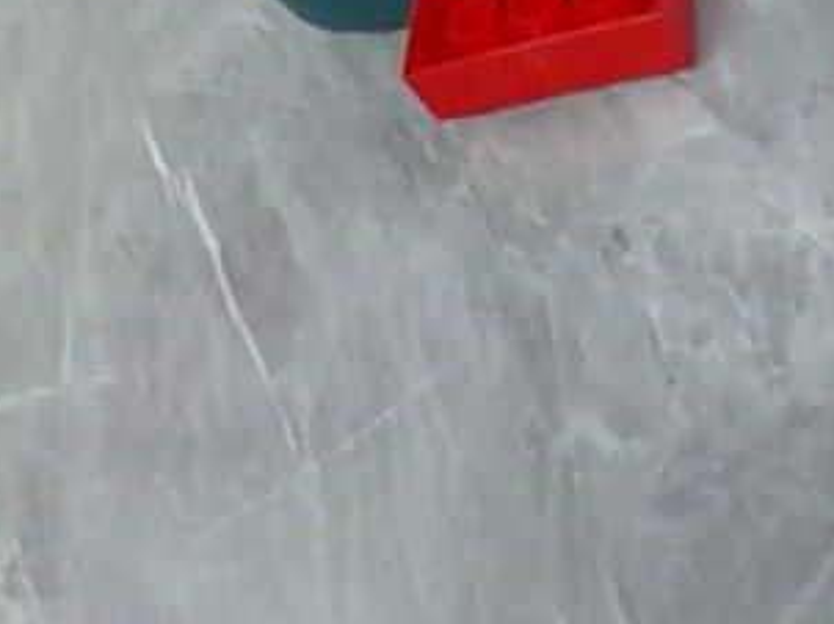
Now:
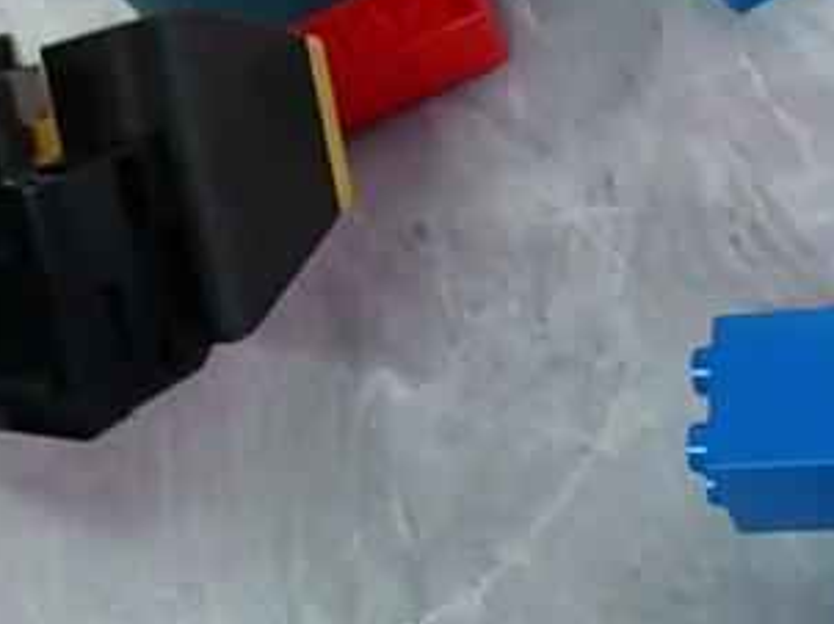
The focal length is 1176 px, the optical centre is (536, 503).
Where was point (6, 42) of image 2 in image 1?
moved
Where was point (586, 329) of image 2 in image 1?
out of view
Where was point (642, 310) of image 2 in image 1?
out of view
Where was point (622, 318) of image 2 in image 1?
out of view
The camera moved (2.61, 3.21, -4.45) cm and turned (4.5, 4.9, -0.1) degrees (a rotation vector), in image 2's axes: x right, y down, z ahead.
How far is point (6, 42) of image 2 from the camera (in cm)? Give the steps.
Same point in image 1: it moved, so can't triangulate
Depth by eye ≈ 17.4 cm
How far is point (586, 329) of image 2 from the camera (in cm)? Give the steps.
Same point in image 1: out of view, so can't triangulate
Depth by eye ≈ 26.3 cm
